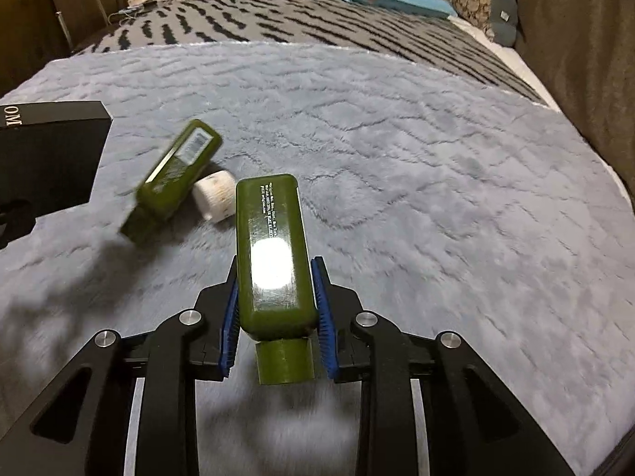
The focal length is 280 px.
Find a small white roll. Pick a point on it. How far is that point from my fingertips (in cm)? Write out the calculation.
Where the fingertips would meet: pixel (277, 275), depth ≈ 12.9 cm
Small white roll: pixel (215, 194), depth ≈ 19.5 cm
Ahead = object depth − fingertip depth = 19.5 − 12.9 = 6.6 cm
Right of the fingertips ≈ -4.3 cm
Down from the fingertips ≈ -3.8 cm
Total distance = √(ahead² + right² + down²) = √(6.6² + (-4.3)² + (-3.8)²) = 8.7 cm
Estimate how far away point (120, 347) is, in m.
0.064
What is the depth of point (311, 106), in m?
0.323
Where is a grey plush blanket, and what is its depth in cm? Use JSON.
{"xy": [414, 170], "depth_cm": 24.7}
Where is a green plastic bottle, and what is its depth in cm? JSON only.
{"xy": [274, 253], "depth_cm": 9.6}
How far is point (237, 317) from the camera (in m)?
0.087
